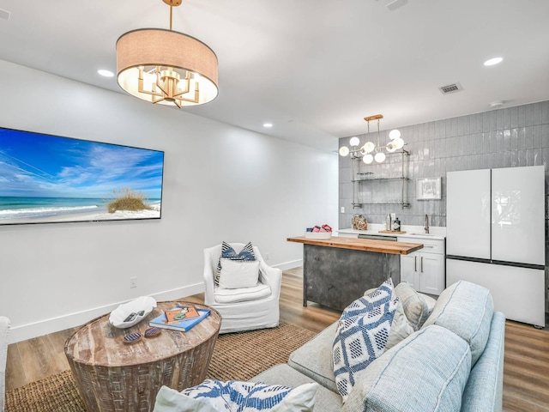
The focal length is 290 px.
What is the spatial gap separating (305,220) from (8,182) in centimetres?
488

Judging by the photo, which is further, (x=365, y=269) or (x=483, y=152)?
(x=483, y=152)

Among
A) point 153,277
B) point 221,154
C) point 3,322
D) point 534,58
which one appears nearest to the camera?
point 3,322

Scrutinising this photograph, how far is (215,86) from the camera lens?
6.04 feet

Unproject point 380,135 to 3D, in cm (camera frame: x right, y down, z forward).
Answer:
(187, -125, 510)

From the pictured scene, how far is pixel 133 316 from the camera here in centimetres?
204

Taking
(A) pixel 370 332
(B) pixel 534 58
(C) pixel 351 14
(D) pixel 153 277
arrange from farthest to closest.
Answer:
(D) pixel 153 277 → (B) pixel 534 58 → (C) pixel 351 14 → (A) pixel 370 332

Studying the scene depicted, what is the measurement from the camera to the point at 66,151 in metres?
3.03

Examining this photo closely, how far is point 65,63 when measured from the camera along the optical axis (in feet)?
9.04

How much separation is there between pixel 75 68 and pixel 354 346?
3426mm

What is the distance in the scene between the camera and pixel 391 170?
197 inches

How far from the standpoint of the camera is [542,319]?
320 cm

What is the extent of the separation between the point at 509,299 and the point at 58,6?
512 cm

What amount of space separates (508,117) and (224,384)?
4826 mm

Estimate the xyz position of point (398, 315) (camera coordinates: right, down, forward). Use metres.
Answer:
(0.57, 0.51, 1.34)

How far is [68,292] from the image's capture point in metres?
3.10

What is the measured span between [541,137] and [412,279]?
2.47 m

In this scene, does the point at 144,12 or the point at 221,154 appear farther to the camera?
the point at 221,154

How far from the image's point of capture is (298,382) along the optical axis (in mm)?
1358

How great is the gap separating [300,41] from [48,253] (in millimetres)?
3206

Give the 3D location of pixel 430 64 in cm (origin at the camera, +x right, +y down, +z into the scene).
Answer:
(148, -134, 274)

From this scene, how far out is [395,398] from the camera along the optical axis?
703 millimetres

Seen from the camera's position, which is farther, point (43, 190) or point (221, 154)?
point (221, 154)
